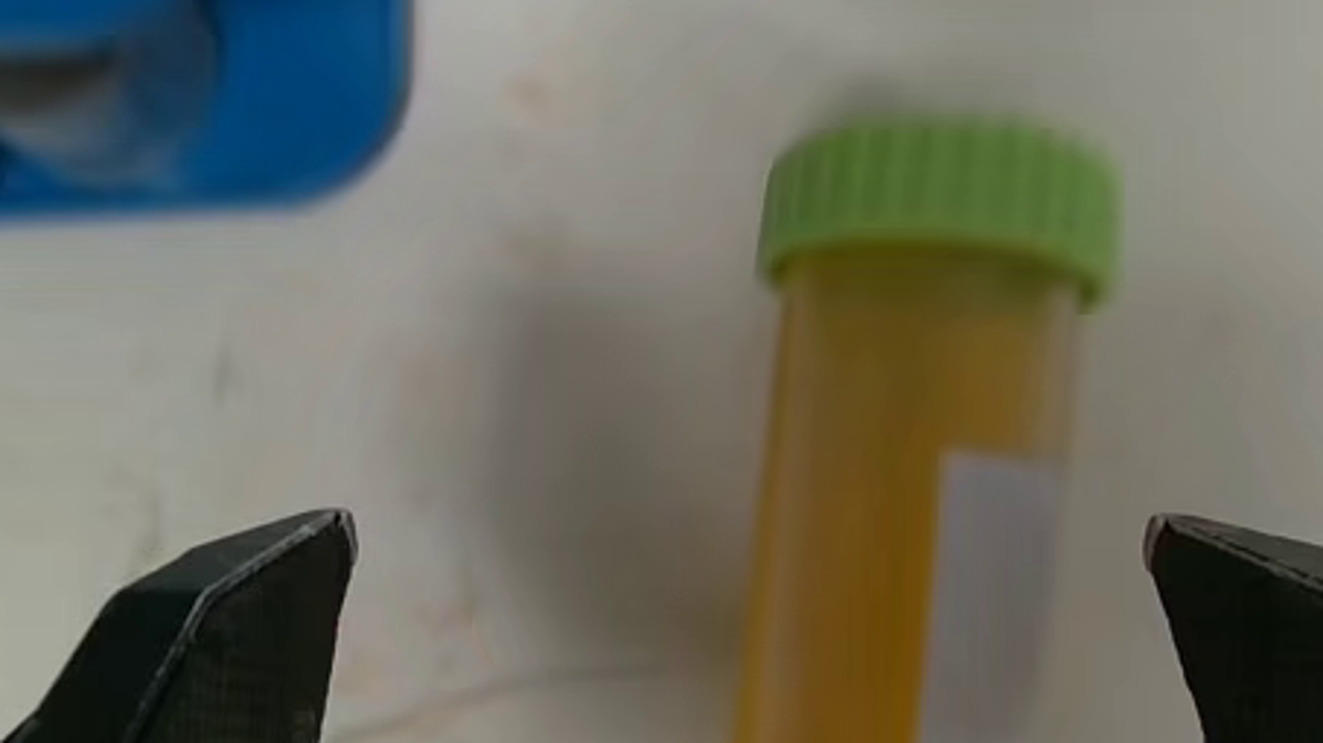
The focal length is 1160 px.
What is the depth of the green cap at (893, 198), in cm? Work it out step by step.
Real span ~ 3.4 cm
Opposite edges: (768, 188), (1117, 217)
Apparent span = sqrt((1117 - 768)**2 + (217 - 188)**2) = 350 px
Depth = focal length * real span / apparent span = 1160 * 3.4 / 350 = 11.3 cm
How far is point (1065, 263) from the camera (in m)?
0.110
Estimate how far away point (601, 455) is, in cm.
13.4
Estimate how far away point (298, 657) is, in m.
0.087
